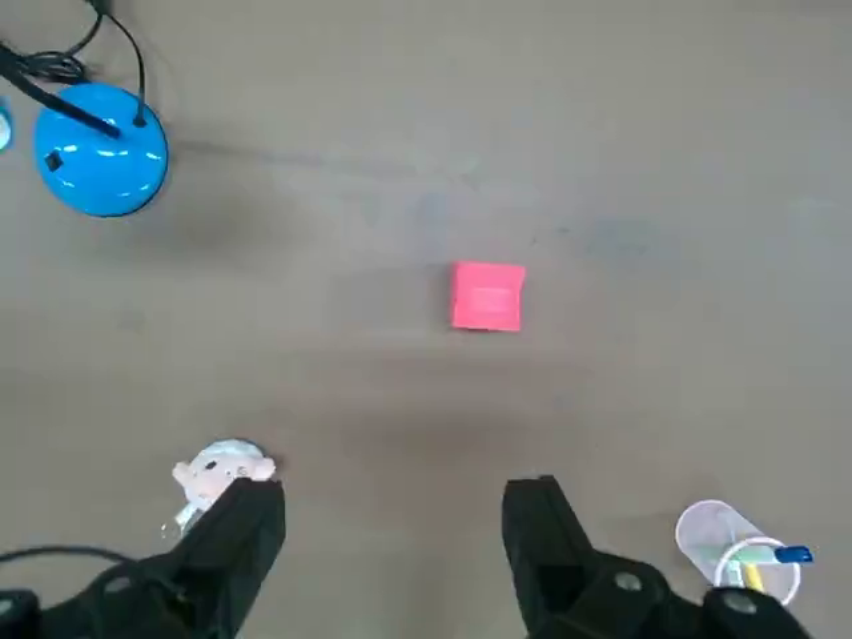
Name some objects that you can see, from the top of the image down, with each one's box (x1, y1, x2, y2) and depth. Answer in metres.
- blue desk lamp: [0, 0, 169, 217]; 0.523 m
- pink square box: [451, 261, 526, 331]; 0.470 m
- white plush doll: [173, 439, 276, 534]; 0.532 m
- clear plastic cup: [675, 499, 801, 606]; 0.584 m
- blue marker: [732, 546, 813, 564]; 0.530 m
- yellow marker: [743, 563, 764, 592]; 0.528 m

